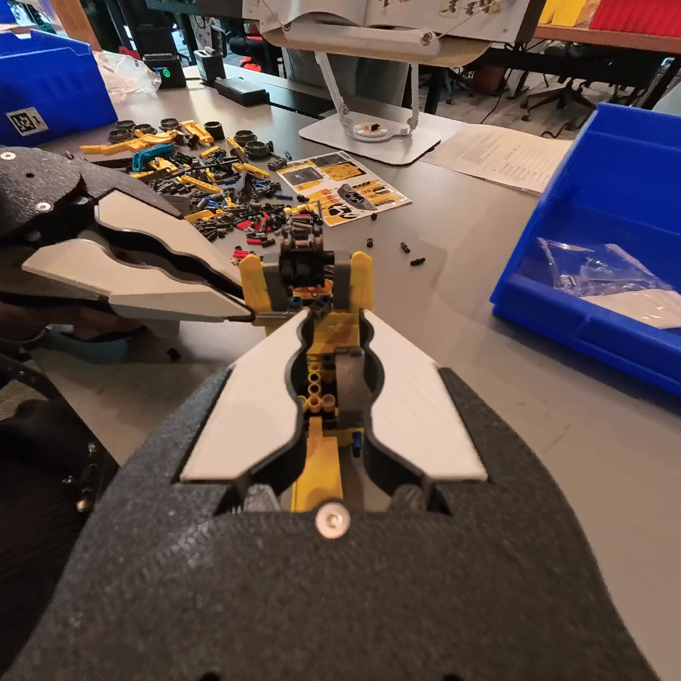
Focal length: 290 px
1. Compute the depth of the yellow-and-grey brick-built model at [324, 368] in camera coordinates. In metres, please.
Approx. 0.171 metres
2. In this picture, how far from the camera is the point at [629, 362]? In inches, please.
Approx. 8.0 inches
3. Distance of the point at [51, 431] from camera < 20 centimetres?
No
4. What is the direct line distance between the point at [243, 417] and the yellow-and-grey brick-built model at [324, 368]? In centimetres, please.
Approx. 9.5 centimetres
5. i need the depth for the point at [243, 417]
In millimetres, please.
Approx. 77 millimetres
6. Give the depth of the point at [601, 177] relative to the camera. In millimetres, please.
Approx. 352 millimetres
